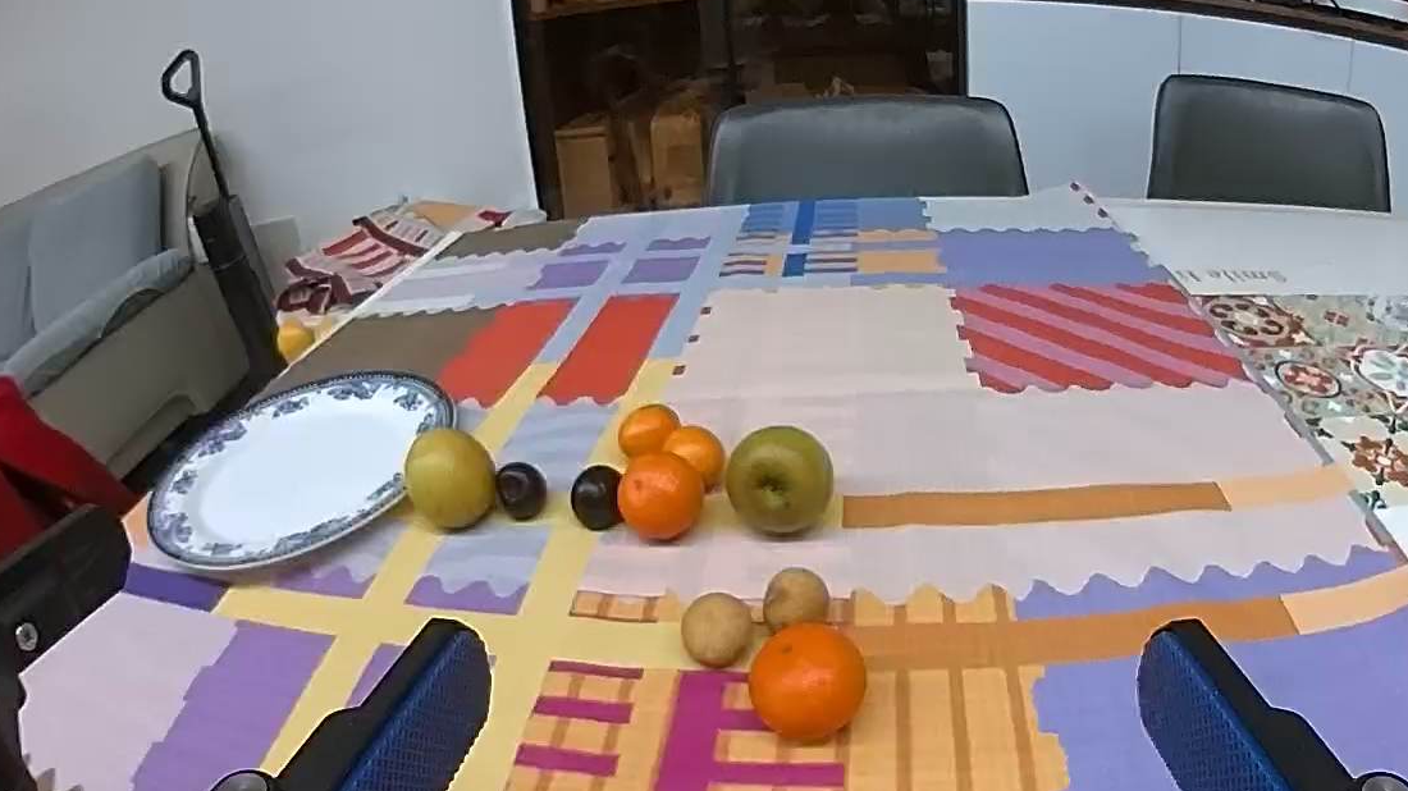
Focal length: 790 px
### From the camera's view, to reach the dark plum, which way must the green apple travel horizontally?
Left

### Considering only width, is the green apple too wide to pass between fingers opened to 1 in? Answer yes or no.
Yes

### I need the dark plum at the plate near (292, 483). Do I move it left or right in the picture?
Left

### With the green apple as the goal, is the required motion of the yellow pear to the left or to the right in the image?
Right

